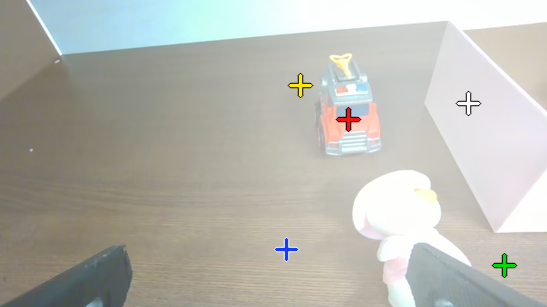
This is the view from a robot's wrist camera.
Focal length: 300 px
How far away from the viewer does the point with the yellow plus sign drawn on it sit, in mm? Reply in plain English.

I'd say 437 millimeters.

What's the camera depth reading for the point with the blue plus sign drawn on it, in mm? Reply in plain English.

Depth: 248 millimeters.

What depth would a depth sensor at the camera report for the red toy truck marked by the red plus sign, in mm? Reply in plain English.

Looks like 293 millimeters.

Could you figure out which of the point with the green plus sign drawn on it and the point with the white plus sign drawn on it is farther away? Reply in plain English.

The point with the white plus sign drawn on it is more distant.

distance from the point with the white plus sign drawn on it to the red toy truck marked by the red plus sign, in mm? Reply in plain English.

Straight line: 108 millimeters.

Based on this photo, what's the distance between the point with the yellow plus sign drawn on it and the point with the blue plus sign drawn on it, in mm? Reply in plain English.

My estimate is 264 millimeters.

